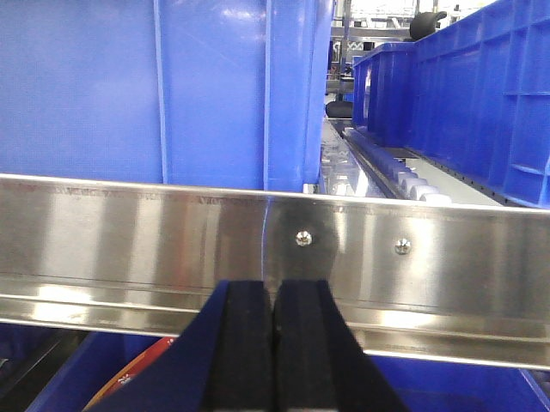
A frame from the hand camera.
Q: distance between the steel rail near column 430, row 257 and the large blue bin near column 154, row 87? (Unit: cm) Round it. ~20 centimeters
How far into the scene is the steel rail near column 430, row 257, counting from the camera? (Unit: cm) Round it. Looks like 25 centimeters.
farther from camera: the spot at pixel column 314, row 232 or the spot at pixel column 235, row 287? I think the spot at pixel column 314, row 232.
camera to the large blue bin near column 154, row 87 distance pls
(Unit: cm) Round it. 27 centimeters or so.
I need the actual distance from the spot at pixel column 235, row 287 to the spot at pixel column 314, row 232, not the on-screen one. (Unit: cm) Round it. I'd say 15 centimeters.
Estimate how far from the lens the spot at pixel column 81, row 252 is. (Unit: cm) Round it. I'd say 28 centimeters.
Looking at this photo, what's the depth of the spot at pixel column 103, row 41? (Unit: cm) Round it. Estimated at 26 centimeters.
